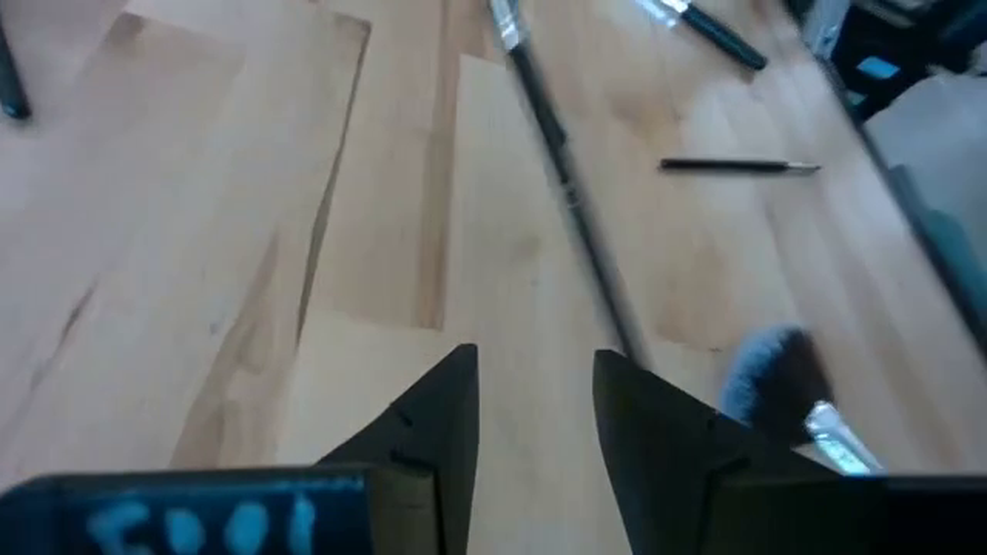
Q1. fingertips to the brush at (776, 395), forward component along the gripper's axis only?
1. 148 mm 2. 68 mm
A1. 2. 68 mm

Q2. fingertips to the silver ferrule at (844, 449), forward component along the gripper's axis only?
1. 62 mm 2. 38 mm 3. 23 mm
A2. 1. 62 mm

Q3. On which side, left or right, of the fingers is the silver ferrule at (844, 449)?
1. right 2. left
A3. 1. right

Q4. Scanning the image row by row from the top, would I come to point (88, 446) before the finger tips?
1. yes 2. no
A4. 2. no

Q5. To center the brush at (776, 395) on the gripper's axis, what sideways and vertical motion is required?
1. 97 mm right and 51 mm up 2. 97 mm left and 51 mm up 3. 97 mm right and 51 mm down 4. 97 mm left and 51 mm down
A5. 3. 97 mm right and 51 mm down

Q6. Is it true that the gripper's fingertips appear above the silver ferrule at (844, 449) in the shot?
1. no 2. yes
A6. 2. yes

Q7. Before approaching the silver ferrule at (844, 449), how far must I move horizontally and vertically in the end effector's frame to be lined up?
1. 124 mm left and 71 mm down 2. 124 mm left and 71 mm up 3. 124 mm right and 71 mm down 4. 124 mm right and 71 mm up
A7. 3. 124 mm right and 71 mm down

